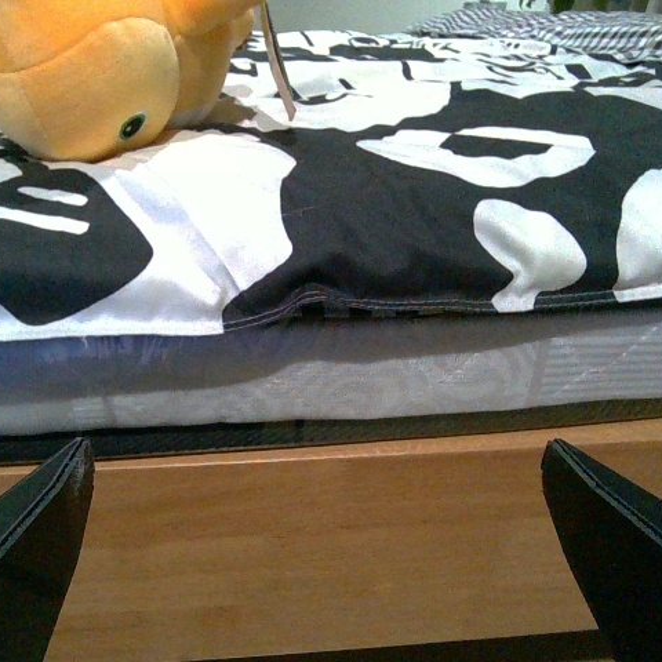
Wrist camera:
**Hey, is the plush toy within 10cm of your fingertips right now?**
no

